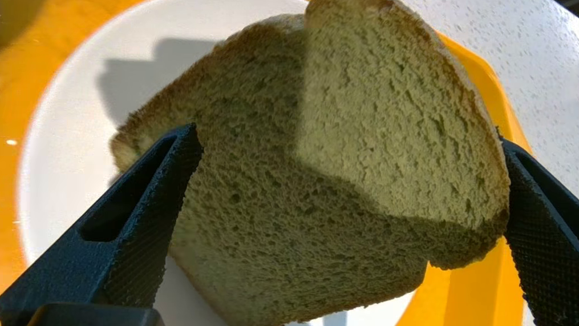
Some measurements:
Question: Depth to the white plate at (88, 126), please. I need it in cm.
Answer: Around 15.6cm.

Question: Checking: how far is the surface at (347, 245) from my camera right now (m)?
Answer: The depth is 0.119m.

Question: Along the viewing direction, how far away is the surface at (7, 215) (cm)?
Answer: Looks like 15.5cm.

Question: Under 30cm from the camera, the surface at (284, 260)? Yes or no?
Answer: yes

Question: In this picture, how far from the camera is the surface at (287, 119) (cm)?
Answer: About 10.6cm.

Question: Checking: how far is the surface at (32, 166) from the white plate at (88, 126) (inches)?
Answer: Close to 1.0in.

